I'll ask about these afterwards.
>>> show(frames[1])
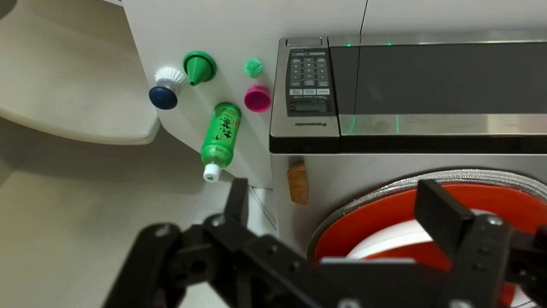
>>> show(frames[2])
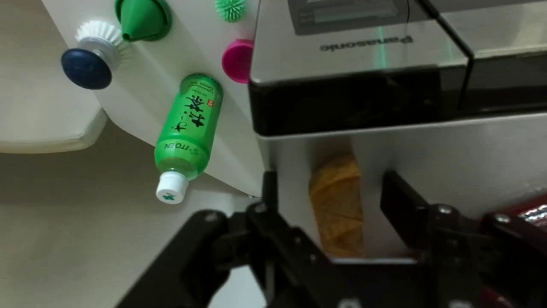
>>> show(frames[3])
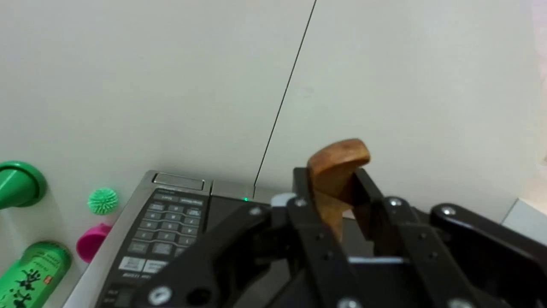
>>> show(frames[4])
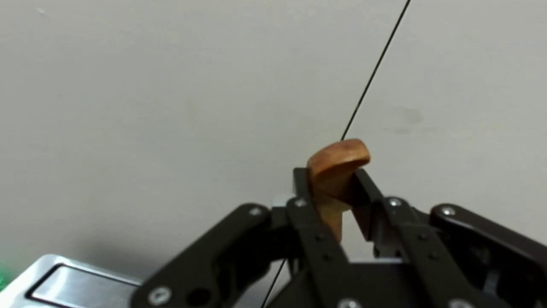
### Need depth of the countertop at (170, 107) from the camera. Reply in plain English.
Estimated at 20.0 cm.

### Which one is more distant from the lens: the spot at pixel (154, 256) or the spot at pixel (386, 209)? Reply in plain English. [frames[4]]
That would be the spot at pixel (154, 256).

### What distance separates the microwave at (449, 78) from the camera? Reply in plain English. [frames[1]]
45.5 cm from the camera.

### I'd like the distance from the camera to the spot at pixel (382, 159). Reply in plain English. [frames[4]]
It's about 20.3 cm away.

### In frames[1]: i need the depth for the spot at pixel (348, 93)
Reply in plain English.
44.7 cm, roughly.

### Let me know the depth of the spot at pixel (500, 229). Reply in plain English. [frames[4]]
10.9 cm, roughly.

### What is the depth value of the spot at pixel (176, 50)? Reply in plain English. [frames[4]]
18.8 cm or so.

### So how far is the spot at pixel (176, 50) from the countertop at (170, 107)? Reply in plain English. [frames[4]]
Somewhere around 3.5 cm.

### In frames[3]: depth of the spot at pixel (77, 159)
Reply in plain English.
The spot at pixel (77, 159) sits about 44.1 cm away.

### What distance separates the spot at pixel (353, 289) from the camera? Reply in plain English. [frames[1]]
That's 8.1 cm.

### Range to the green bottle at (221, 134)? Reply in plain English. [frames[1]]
Approximately 65.9 cm.

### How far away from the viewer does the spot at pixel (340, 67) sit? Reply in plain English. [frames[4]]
The spot at pixel (340, 67) sits about 18.5 cm away.

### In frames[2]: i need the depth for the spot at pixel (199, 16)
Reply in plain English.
Looks like 41.3 cm.

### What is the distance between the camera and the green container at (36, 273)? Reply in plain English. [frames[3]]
That's 43.3 cm.

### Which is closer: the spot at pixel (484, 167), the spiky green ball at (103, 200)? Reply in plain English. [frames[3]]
I'd say the spiky green ball at (103, 200).

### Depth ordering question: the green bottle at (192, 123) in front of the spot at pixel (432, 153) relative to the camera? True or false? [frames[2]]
false

